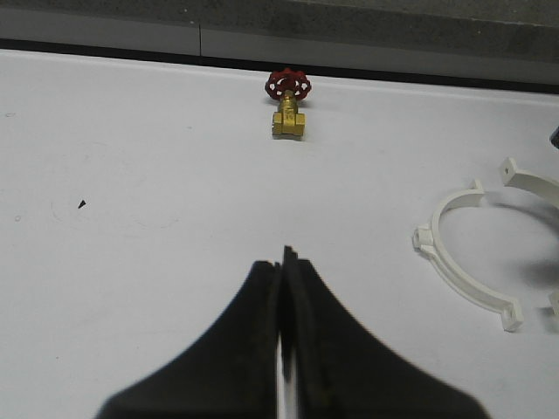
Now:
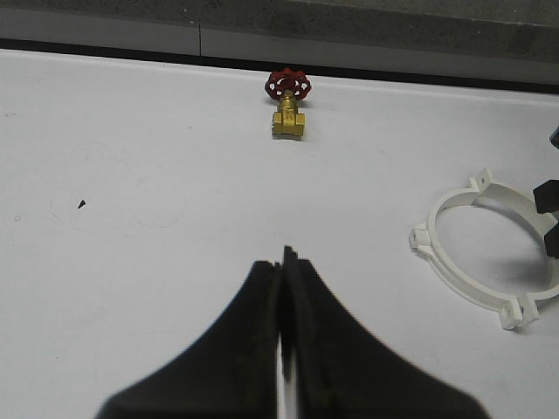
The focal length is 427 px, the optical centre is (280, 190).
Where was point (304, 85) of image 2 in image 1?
[304, 86]
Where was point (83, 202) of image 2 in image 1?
[83, 203]
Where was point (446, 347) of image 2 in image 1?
[448, 348]
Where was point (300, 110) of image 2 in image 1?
[301, 110]
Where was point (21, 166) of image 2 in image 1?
[20, 166]
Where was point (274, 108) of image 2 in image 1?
[274, 108]
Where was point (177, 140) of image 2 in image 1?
[177, 141]
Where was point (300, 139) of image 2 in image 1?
[301, 139]
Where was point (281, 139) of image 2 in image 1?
[281, 139]
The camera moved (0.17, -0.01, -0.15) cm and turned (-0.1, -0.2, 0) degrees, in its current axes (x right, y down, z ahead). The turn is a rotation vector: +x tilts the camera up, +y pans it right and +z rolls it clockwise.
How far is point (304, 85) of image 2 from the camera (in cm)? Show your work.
Match in image 1: (304, 86)
Lens distortion: small
With the camera's turn undone = (304, 86) rotated by (0.1, 0.2, 0) degrees = (306, 85)
Disparity in x = 306 − 304 = 2 px, too small to triangulate
Estimated depth ≈ 53.9 cm
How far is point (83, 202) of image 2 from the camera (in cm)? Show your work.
Match in image 1: (83, 203)
Lens distortion: small
With the camera's turn undone = (83, 203) rotated by (0.1, 0.2, 0) degrees = (85, 202)
Disparity in x = 85 − 83 = 2 px, too small to triangulate
Estimated depth ≈ 38.4 cm
